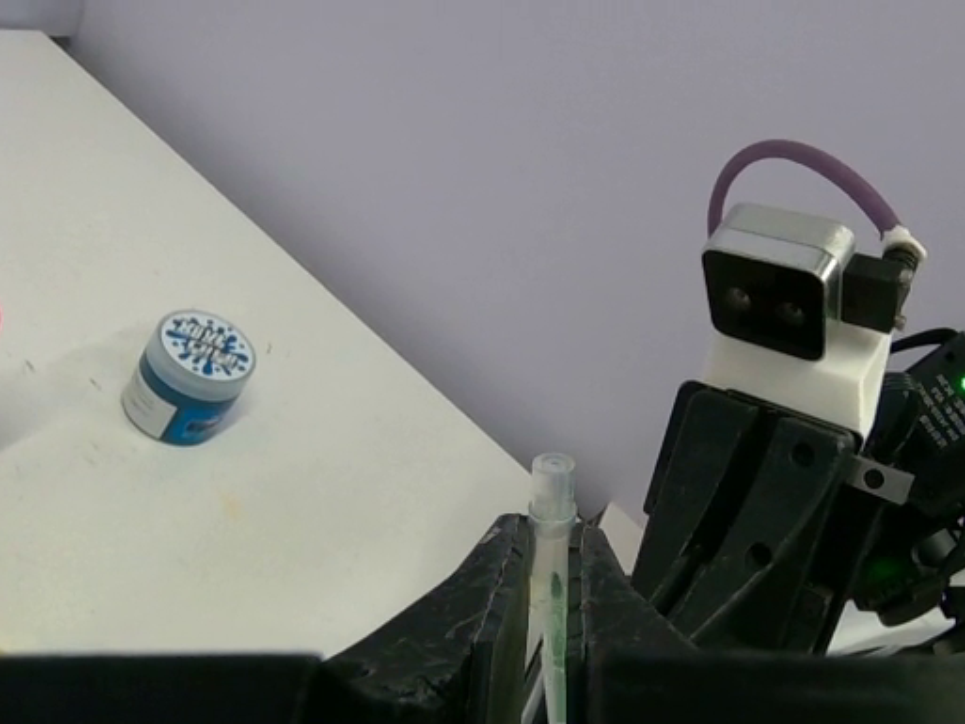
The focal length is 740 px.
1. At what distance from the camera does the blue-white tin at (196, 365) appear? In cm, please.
46.9 cm.
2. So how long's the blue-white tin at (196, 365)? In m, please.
0.091 m.
